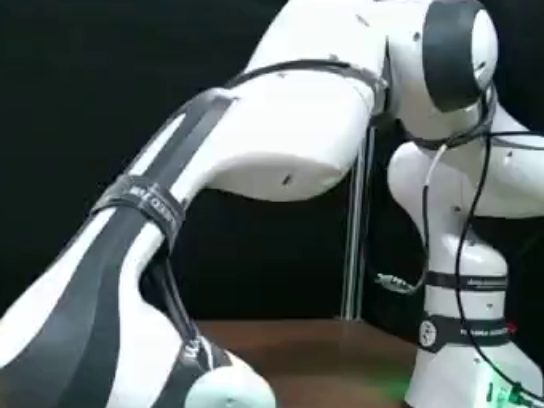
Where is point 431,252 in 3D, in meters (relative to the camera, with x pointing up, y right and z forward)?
(-0.067, 0.218, 0.853)

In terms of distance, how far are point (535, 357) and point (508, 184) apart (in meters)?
0.35

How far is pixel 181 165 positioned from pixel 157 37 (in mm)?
982

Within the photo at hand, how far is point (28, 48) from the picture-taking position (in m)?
1.24

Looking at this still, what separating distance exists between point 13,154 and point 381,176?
0.80 meters

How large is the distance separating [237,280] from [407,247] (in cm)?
38.5

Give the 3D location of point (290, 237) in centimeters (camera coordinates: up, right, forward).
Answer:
(-8.0, 4.2, 144.7)

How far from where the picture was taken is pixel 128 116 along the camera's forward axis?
131.5 cm

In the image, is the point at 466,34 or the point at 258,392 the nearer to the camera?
the point at 258,392

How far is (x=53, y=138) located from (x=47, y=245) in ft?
0.72

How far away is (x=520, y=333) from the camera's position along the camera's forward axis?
1002 mm

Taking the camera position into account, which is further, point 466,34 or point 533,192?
point 533,192

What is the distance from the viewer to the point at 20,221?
125.1 centimetres

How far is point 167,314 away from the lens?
0.39 metres

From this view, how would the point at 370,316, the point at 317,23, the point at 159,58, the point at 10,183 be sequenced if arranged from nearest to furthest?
the point at 317,23 < the point at 10,183 < the point at 159,58 < the point at 370,316

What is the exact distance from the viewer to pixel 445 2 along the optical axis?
0.58 meters

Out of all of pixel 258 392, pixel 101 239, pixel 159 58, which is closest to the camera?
pixel 258 392

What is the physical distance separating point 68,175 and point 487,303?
859 millimetres

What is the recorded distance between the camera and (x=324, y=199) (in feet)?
4.82

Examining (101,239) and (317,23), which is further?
(317,23)

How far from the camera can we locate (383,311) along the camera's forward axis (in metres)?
1.42

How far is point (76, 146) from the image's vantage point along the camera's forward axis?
1.28m

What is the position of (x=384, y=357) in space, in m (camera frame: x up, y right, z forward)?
(-0.292, 0.214, 1.158)
